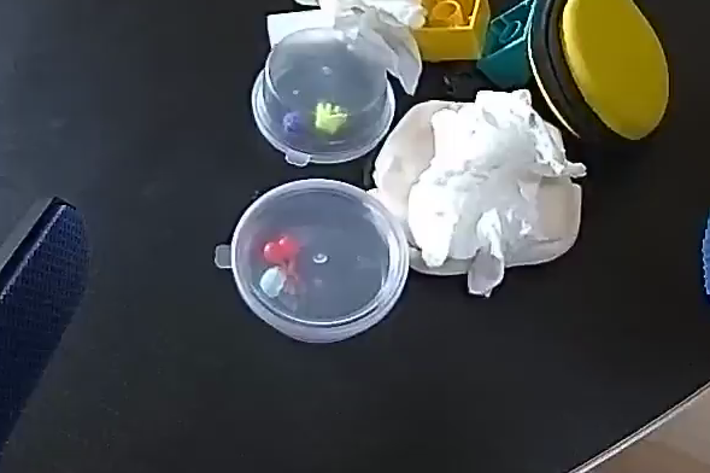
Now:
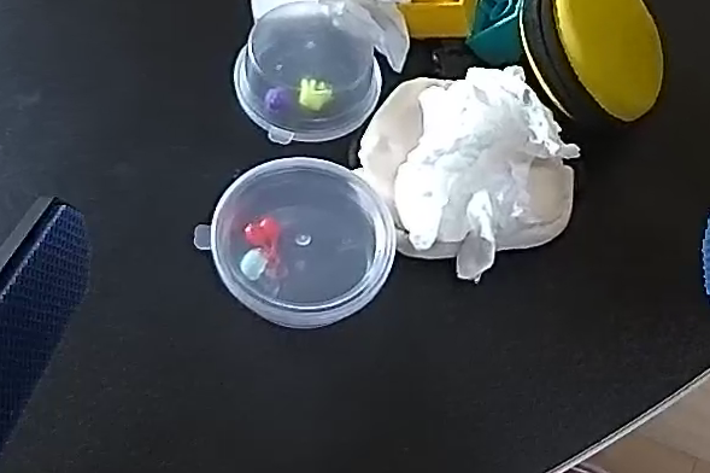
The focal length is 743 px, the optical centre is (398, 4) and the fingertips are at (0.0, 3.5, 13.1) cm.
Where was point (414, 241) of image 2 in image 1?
[426, 259]
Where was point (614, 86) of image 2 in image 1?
[620, 106]
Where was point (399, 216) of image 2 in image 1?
[412, 235]
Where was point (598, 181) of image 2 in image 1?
[605, 198]
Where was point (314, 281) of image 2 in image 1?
[331, 298]
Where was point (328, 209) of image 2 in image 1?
[344, 228]
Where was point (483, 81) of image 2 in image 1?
[492, 104]
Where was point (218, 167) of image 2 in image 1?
[238, 188]
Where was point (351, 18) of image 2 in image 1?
[365, 43]
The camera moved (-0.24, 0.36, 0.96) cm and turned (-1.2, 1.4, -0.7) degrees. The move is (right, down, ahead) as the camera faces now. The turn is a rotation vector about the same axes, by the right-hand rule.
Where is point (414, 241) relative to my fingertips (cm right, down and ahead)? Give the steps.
In image 1: (426, 259)
Lens distortion: small
Without the rotation = (426, 259) rotated by (1.2, -1.4, 0.7) degrees = (405, 242)
Shift in x = 405 - 414 = -9 px, too small to triangulate
Estimated depth ~ 24.0 cm
Right of the camera ~ 0.5 cm
Down from the camera ~ 8.0 cm
Offset = (right, down, depth) - fingertips = (0.5, 8.0, 24.0) - (0.0, 3.5, 13.1) = (0.5, 4.5, 10.9) cm
If I closed now, would that point be between the fingertips? no
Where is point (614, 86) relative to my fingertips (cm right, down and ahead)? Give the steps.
In image 1: (620, 106)
Lens distortion: too large to triangulate
Estimated depth ~ 28.3 cm
Right of the camera ~ 8.5 cm
Down from the camera ~ 3.2 cm
Offset = (right, down, depth) - fingertips = (8.5, 3.2, 28.3) - (0.0, 3.5, 13.1) = (8.5, -0.3, 15.2) cm
If I closed now, would that point be between the fingertips? no
